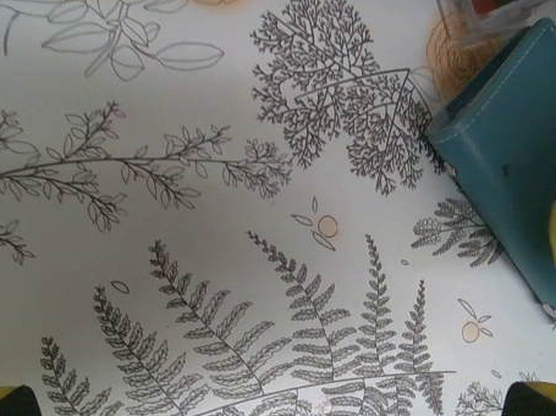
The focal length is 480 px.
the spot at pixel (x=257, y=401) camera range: 5.6 in
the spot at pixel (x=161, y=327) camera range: 5.2 in
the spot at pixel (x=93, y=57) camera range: 5.1 in
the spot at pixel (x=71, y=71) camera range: 5.0 in
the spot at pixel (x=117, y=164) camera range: 5.1 in
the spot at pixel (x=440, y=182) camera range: 7.1 in
